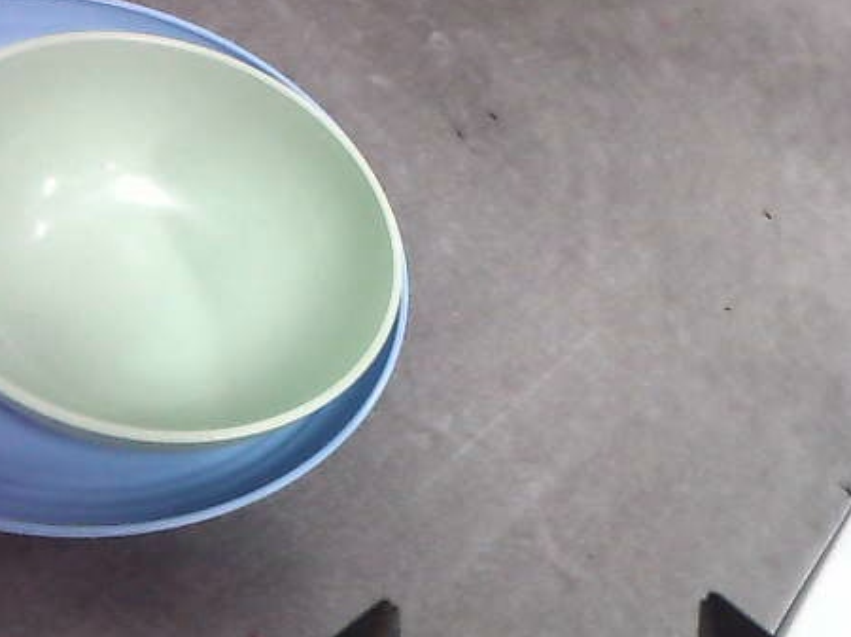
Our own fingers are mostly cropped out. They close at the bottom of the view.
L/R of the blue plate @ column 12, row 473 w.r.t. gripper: Left
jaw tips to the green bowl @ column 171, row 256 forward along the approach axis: 19 cm
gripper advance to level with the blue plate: 10 cm
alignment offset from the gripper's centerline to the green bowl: Left 13 cm; up 2 cm
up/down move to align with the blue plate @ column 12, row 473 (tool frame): Down 2 cm
